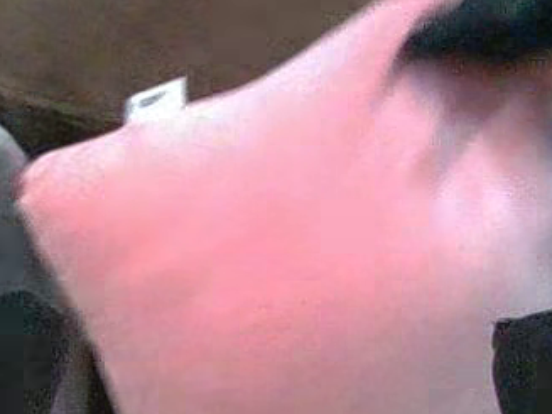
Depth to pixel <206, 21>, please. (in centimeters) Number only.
36.7
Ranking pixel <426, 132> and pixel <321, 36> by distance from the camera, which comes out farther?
pixel <321, 36>
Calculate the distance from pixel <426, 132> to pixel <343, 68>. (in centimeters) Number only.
4.1
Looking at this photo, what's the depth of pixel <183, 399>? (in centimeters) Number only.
32.1
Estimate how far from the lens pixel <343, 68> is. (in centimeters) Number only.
28.2
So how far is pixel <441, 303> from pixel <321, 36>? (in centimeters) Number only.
14.7
